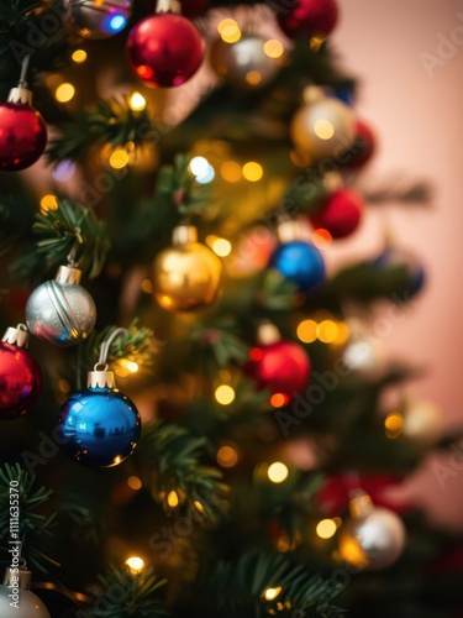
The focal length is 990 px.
(1) nearer the camera? the blue bauble near (99, 427) or the gold bauble near (185, 273)
Options: the gold bauble | the blue bauble
Solution: the blue bauble
(2) What distance is there between the silver bauble near (61, 309) and the blue bauble near (99, 427)?
Options: 39.8 cm | 19.2 cm | 9.3 cm
Solution: 9.3 cm
(3) Please tell me the depth of the ornament string loop near (108, 350) as seen from the camera.
Options: 166.5 cm | 77.2 cm
Solution: 77.2 cm
